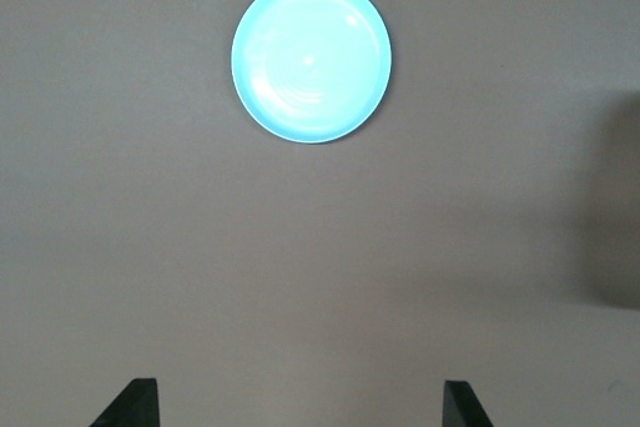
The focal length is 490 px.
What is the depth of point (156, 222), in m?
0.622
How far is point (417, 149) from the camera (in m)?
0.578
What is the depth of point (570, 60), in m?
0.546
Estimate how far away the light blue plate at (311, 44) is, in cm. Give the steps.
Real span: about 18.3 cm
Opposite edges: (232, 59), (391, 59)
Span in the image = 391 - 232 = 159 px
Depth = focal length * real span / span in the image = 490 * 18.3 / 159 = 56.4 cm
